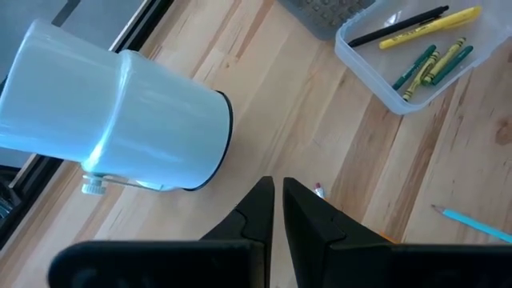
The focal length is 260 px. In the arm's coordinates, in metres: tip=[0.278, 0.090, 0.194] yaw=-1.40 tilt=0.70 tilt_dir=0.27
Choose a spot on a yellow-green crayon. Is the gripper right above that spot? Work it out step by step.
Yellow-green crayon: pixel (452, 51)
Where the gripper would land: (281, 223)
Offset right in the image ≈ 0.222 m
Offset up in the image ≈ 0.207 m
Image right, in the arm's axes = (cos(yaw), sin(yaw)) = (cos(-1.40), sin(-1.40)) = (0.170, -0.985)
Image up, in the arm's axes = (-sin(yaw), cos(yaw)) = (0.985, 0.170)
Move = offset right * image right + offset up * image up = 0.222 * (0.170, -0.985) + 0.207 * (0.985, 0.170) = (0.242, -0.183) m
New position = tip + move = (0.278, 0.090) + (0.242, -0.183) = (0.520, -0.093) m
Length of the move = sqrt(0.242^2 + (-0.183)^2) = 0.303 m
Lined up (within 0.02 m)? 0.303 >= 0.02, so no
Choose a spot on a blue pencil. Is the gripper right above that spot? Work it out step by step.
Blue pencil: pixel (452, 214)
Where the gripper would land: (281, 223)
Offset right in the image ≈ 0.186 m
Offset up in the image ≈ 0.007 m
Image right, in the arm's axes = (cos(yaw), sin(yaw)) = (cos(-1.40), sin(-1.40)) = (0.170, -0.985)
Image up, in the arm's axes = (-sin(yaw), cos(yaw)) = (0.985, 0.170)
Move = offset right * image right + offset up * image up = 0.186 * (0.170, -0.985) + 0.007 * (0.985, 0.170) = (0.039, -0.182) m
New position = tip + move = (0.278, 0.090) + (0.039, -0.182) = (0.317, -0.092) m
Length of the move = sqrt(0.039^2 + (-0.182)^2) = 0.186 m
Lined up (within 0.02 m)? 0.186 >= 0.02, so no
